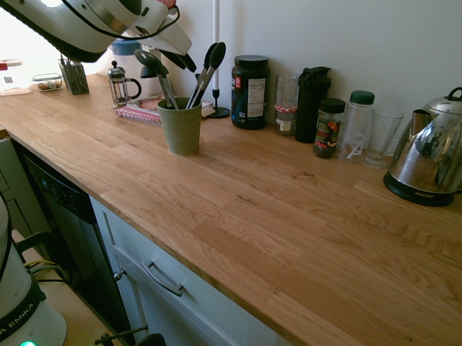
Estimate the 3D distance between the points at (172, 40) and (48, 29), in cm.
22.8
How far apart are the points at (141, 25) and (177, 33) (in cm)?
7.2
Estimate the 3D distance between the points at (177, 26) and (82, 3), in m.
0.187
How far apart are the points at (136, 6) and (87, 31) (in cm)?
9.6
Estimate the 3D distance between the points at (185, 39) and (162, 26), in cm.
5.3
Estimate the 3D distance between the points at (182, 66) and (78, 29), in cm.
31.7
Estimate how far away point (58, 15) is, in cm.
48.9
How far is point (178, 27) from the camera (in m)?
0.603
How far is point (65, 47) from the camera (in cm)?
50.5
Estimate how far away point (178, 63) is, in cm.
76.6
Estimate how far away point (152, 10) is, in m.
0.577
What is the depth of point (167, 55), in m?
0.733
